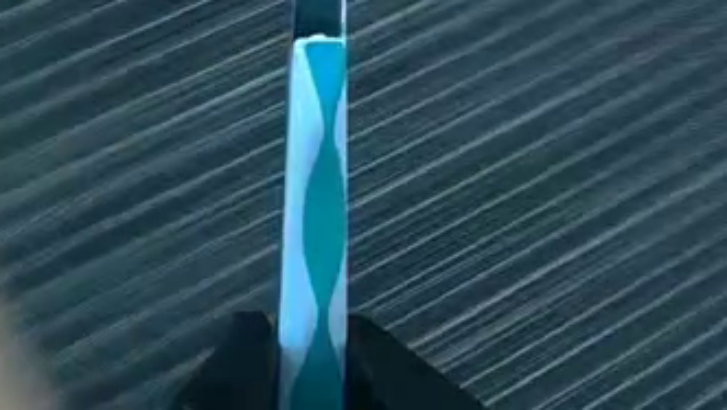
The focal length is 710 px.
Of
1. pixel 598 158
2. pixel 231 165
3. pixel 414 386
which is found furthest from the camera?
pixel 598 158

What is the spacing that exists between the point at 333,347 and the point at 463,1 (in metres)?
0.114

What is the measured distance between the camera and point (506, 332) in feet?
0.594

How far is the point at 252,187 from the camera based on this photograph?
160 mm

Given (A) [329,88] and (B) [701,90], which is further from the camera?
(B) [701,90]

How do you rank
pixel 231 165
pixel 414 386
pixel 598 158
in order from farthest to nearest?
pixel 598 158 > pixel 231 165 > pixel 414 386

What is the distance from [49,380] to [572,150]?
0.449 ft

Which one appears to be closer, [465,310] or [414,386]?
[414,386]

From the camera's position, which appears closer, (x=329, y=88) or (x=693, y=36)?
(x=329, y=88)

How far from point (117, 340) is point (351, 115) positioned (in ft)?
0.244

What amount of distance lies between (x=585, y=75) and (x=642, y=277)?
0.053 m

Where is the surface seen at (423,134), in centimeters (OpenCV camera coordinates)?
(1.4, -1.7, 17.5)

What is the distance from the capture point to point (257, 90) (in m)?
0.161

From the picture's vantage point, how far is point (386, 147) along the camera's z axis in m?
0.172

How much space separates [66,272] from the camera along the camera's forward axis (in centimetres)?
14.5

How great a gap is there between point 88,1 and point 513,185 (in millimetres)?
109

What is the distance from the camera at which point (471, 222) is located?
7.03 inches

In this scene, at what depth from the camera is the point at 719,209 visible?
203mm

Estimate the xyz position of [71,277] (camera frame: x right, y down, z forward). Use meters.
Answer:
(-0.063, 0.016, 0.145)

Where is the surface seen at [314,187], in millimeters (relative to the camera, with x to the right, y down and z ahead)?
(-7, -2, 94)

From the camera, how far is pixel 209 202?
156 mm

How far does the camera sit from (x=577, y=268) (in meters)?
0.188
